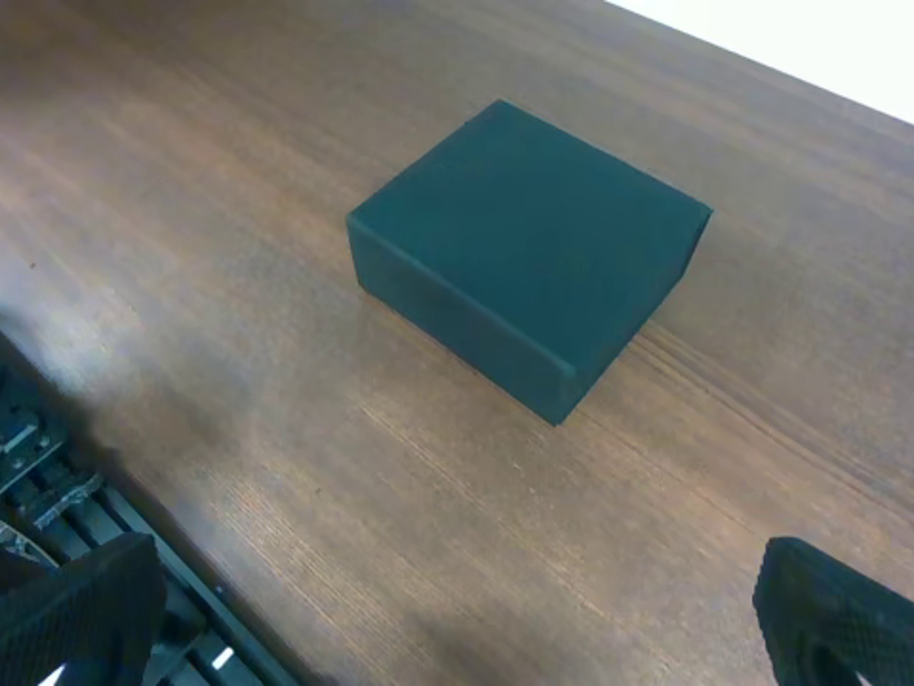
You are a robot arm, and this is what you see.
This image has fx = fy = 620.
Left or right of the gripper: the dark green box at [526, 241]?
Right for the dark green box.
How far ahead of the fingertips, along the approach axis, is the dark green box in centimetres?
Estimated 36 cm.
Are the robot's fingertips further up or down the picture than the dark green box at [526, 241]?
In the picture, the robot's fingertips appear further down.
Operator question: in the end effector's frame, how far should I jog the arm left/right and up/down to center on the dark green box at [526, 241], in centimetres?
The gripper should go 5 cm right and 5 cm down.
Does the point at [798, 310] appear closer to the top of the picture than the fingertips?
Yes.
